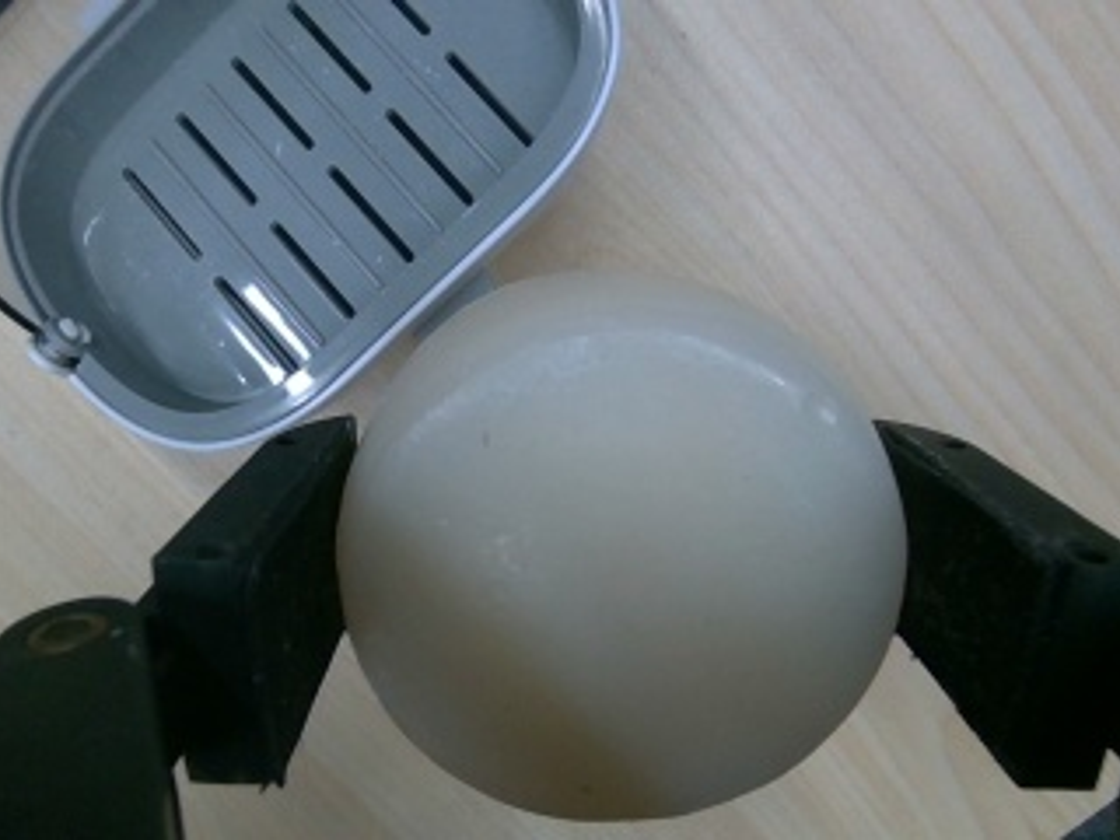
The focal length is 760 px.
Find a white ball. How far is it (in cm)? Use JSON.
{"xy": [624, 533], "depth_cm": 7.7}
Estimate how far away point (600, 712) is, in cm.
8.1
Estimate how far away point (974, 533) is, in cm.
7.6
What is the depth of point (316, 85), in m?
0.160
